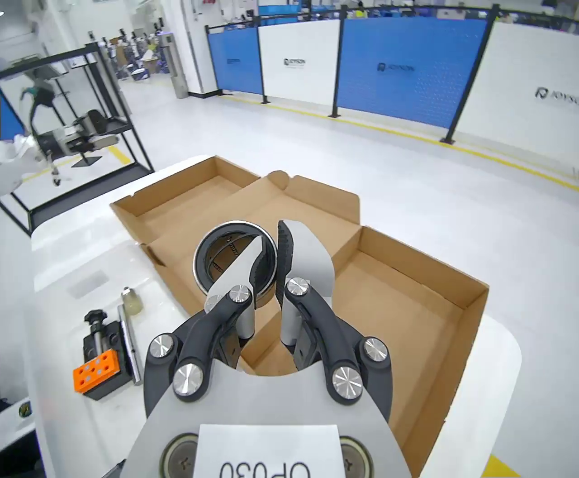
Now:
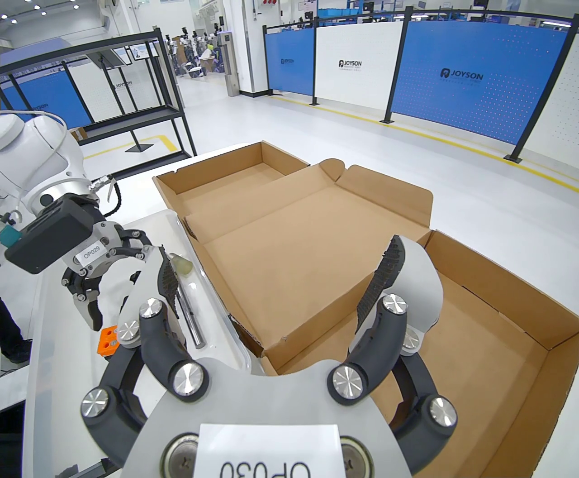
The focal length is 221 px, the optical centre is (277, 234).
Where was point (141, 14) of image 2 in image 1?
[73, 17]
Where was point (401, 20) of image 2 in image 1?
[337, 18]
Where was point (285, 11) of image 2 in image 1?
[226, 10]
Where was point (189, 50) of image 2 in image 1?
[130, 52]
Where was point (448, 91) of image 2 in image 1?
[387, 84]
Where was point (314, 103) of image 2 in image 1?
[264, 101]
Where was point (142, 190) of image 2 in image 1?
[100, 216]
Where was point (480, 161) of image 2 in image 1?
[420, 147]
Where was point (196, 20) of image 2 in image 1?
[134, 19]
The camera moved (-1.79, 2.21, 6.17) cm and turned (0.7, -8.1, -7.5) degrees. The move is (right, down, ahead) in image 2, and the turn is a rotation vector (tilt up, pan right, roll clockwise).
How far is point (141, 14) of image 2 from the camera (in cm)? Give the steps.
Match in image 1: (73, 17)
Lens distortion: too large to triangulate
Estimated depth ≈ 389.0 cm
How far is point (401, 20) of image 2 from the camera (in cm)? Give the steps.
Match in image 1: (337, 18)
Lens distortion: too large to triangulate
Estimated depth ≈ 228.8 cm
